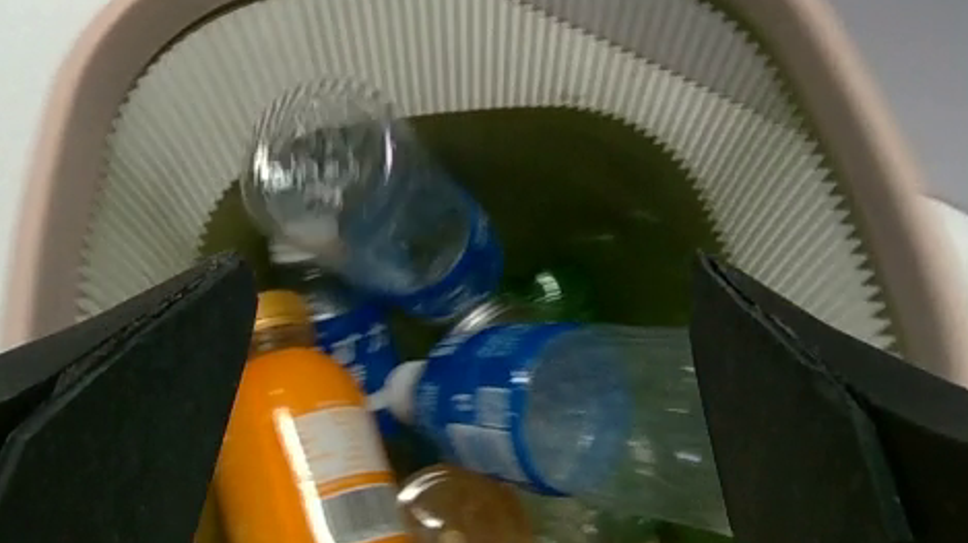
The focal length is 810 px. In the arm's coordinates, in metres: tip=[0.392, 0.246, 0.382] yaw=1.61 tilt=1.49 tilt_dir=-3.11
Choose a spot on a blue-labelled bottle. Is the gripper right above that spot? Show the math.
Blue-labelled bottle: pixel (341, 180)
Spot straight below the gripper: (475, 528)
Offset right in the picture ≈ -0.058 m
Offset up in the picture ≈ 0.121 m
Picture right, in the arm's axes = (cos(yaw), sin(yaw)) = (cos(1.61), sin(1.61)) = (-0.039, 0.999)
Picture up, in the arm's axes = (-sin(yaw), cos(yaw)) = (-0.999, -0.039)
Move = offset right · picture right + offset up · picture up = -0.058 · (-0.039, 0.999) + 0.121 · (-0.999, -0.039) = (-0.119, -0.063) m
Target = tip + move = (0.392, 0.246) + (-0.119, -0.063) = (0.273, 0.183) m
Length of the move = √((-0.119)² + (-0.063)²) = 0.135 m
Lined up (within 0.02 m)? 0.135 ≥ 0.02, so no
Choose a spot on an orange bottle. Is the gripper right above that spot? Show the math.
Orange bottle: pixel (304, 480)
Spot straight below the gripper: (475, 528)
Offset right in the picture ≈ -0.061 m
Offset up in the picture ≈ 0.004 m
Picture right, in the arm's axes = (cos(yaw), sin(yaw)) = (cos(1.61), sin(1.61)) = (-0.039, 0.999)
Picture up, in the arm's axes = (-sin(yaw), cos(yaw)) = (-0.999, -0.039)
Move = offset right · picture right + offset up · picture up = -0.061 · (-0.039, 0.999) + 0.004 · (-0.999, -0.039) = (-0.002, -0.061) m
Target = tip + move = (0.392, 0.246) + (-0.002, -0.061) = (0.390, 0.185) m
Length of the move = √((-0.002)² + (-0.061)²) = 0.061 m
Lined up (within 0.02 m)? 0.061 ≥ 0.02, so no
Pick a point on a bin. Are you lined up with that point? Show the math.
Bin: pixel (649, 96)
Spot straight below the gripper: (475, 528)
Offset right in the picture ≈ 0.071 m
Offset up in the picture ≈ 0.156 m
Picture right, in the arm's axes = (cos(yaw), sin(yaw)) = (cos(1.61), sin(1.61)) = (-0.039, 0.999)
Picture up, in the arm's axes = (-sin(yaw), cos(yaw)) = (-0.999, -0.039)
Move = offset right · picture right + offset up · picture up = 0.071 · (-0.039, 0.999) + 0.156 · (-0.999, -0.039) = (-0.159, 0.065) m
Target = tip + move = (0.392, 0.246) + (-0.159, 0.065) = (0.233, 0.311) m
Length of the move = √((-0.159)² + 0.065²) = 0.172 m
Lined up (within 0.02 m)? 0.172 ≥ 0.02, so no
